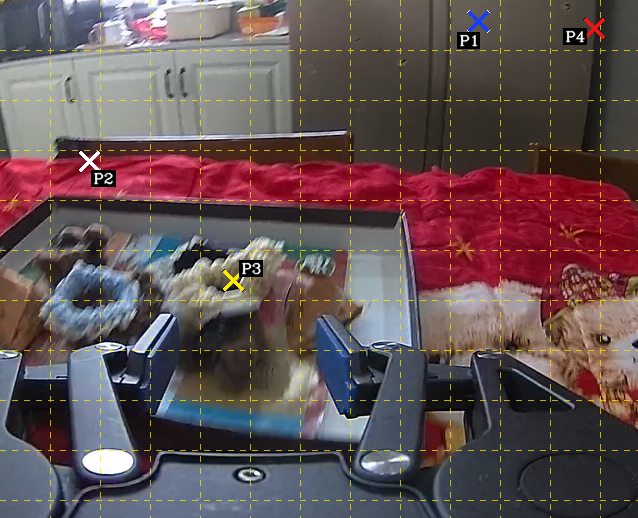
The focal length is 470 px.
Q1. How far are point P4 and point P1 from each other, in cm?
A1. About 38.4 cm.

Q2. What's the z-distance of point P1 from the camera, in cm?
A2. About 112.2 cm.

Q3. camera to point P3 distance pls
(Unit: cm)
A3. About 29.0 cm.

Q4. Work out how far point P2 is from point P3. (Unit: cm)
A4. About 36.3 cm.

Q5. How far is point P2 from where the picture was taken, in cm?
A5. About 53.4 cm.

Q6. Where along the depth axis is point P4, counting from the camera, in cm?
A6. About 109.7 cm.

